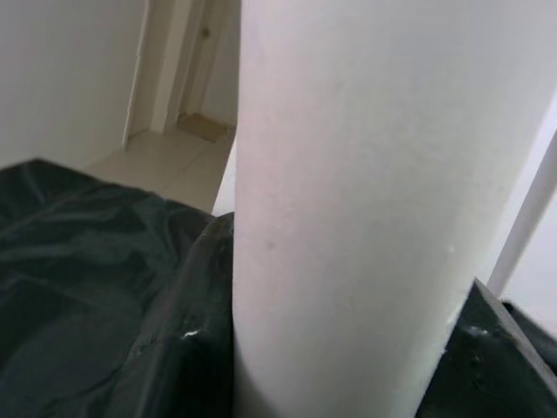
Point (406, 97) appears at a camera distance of 0.049 meters.
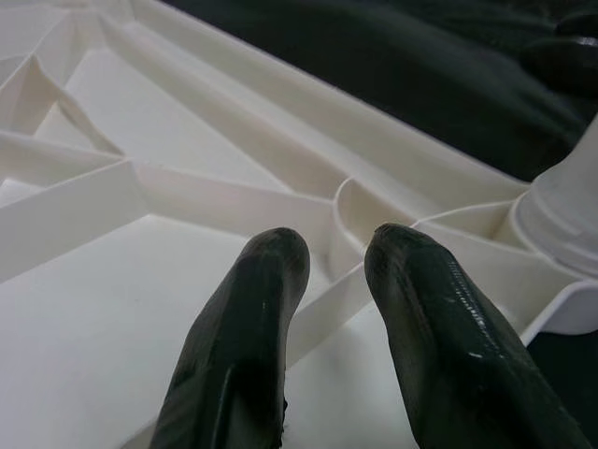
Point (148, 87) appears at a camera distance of 0.255 meters.
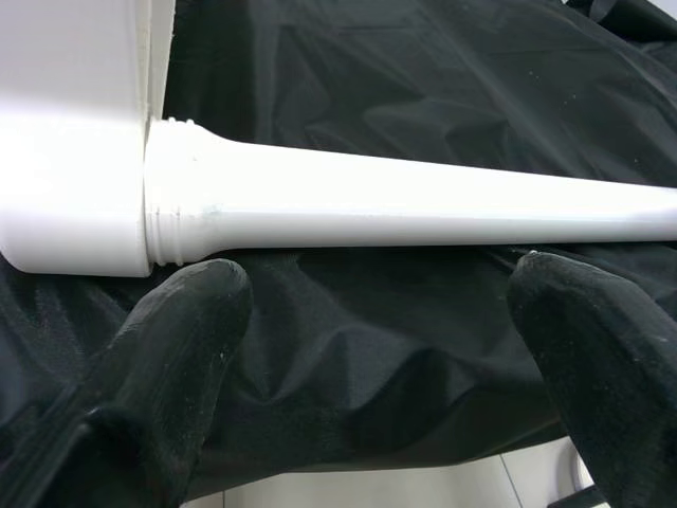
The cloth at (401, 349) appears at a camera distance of 0.139 meters.
